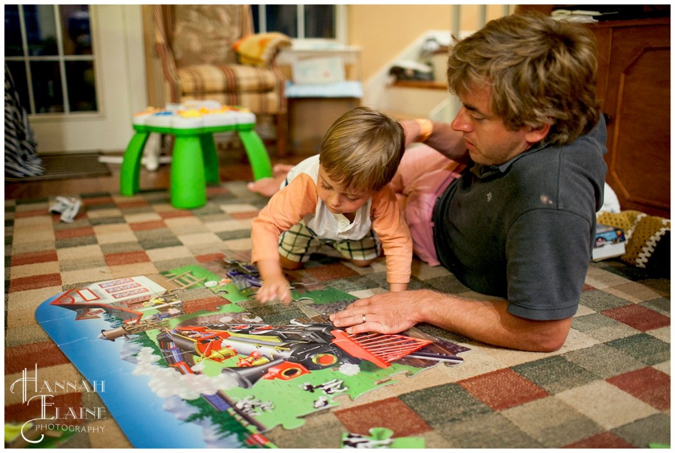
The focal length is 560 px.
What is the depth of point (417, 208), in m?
1.518
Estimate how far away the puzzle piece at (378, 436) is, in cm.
80.0
